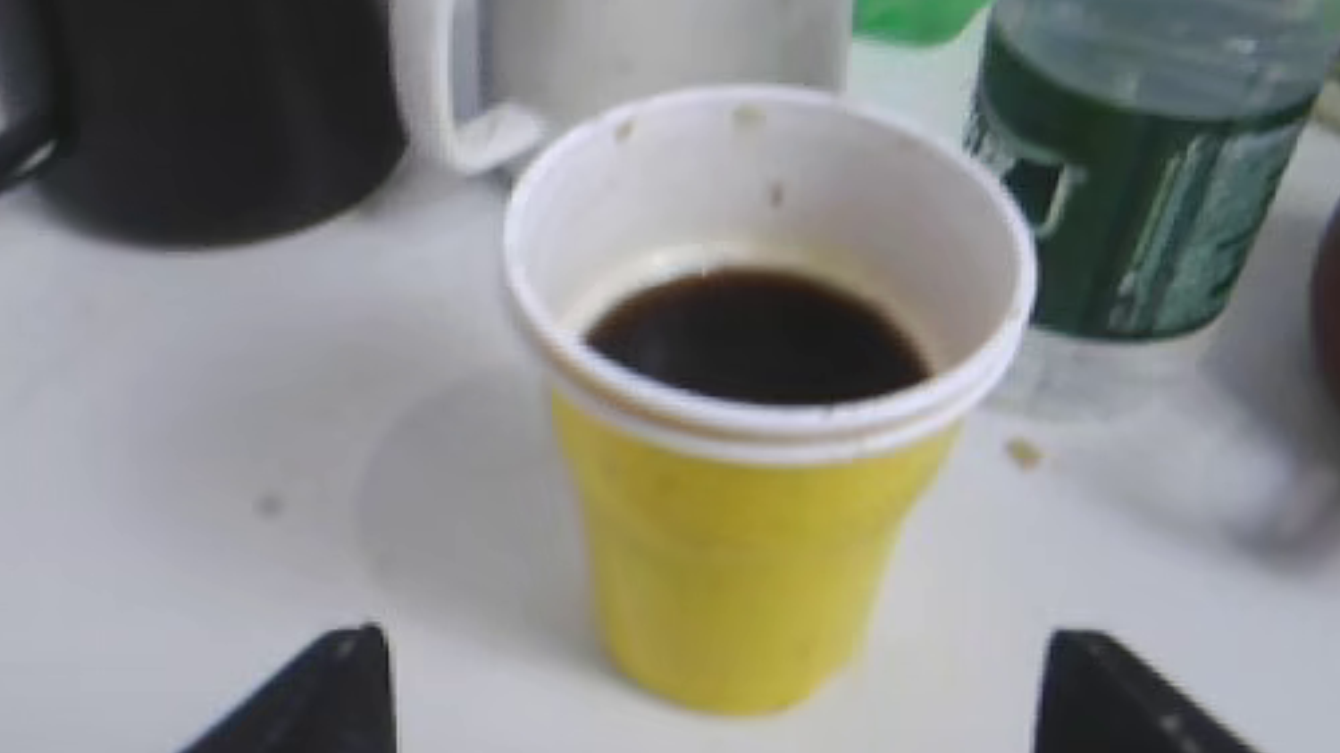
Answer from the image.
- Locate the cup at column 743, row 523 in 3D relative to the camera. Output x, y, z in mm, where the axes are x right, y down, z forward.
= (8, 20, 170)
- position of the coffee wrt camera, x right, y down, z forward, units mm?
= (13, -5, 202)
